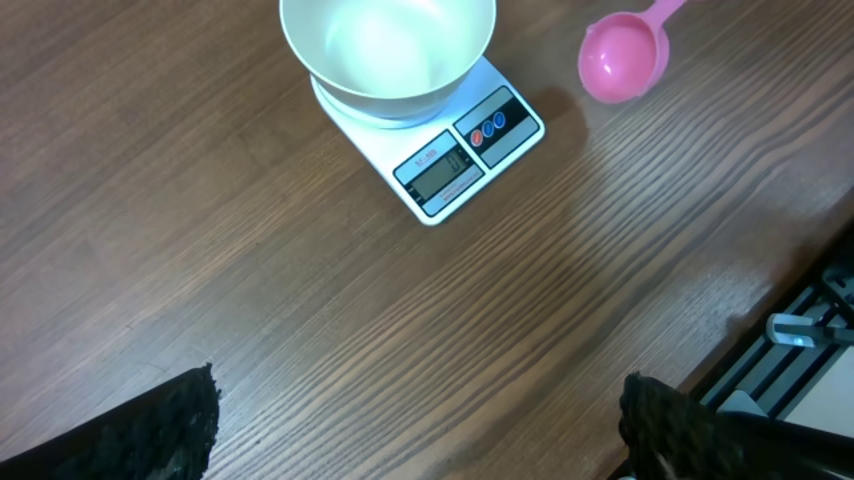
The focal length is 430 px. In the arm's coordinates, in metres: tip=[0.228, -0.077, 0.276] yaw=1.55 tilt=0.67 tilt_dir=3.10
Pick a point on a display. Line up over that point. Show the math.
Display: pixel (449, 167)
Going straight down, the gripper lands at: (421, 351)
Error right in the picture ≈ 0.023 m
Error up in the picture ≈ 0.163 m
Picture right, in the arm's axes = (cos(yaw), sin(yaw)) = (cos(1.55), sin(1.55)) = (0.021, 1.000)
Picture up, in the arm's axes = (-sin(yaw), cos(yaw)) = (-1.000, 0.021)
Move = error right × picture right + error up × picture up = 0.023 × (0.021, 1.000) + 0.163 × (-1.000, 0.021) = (-0.163, 0.026) m
New position = tip + move = (0.228, -0.077) + (-0.163, 0.026) = (0.065, -0.051) m
Distance to move = √((-0.163)² + 0.026²) = 0.165 m
Already lined up (within 0.02 m)? 0.165 ≥ 0.02, so no
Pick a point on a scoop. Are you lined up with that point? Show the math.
Scoop: pixel (623, 58)
Going straight down, the gripper lands at: (421, 351)
Error right in the picture ≈ 0.167 m
Error up in the picture ≈ 0.243 m
Picture right, in the arm's axes = (cos(yaw), sin(yaw)) = (cos(1.55), sin(1.55)) = (0.021, 1.000)
Picture up, in the arm's axes = (-sin(yaw), cos(yaw)) = (-1.000, 0.021)
Move = error right × picture right + error up × picture up = 0.167 × (0.021, 1.000) + 0.243 × (-1.000, 0.021) = (-0.239, 0.172) m
New position = tip + move = (0.228, -0.077) + (-0.239, 0.172) = (-0.011, 0.095) m
Distance to move = √((-0.239)² + 0.172²) = 0.294 m
Lined up (within 0.02 m)? 0.294 ≥ 0.02, so no
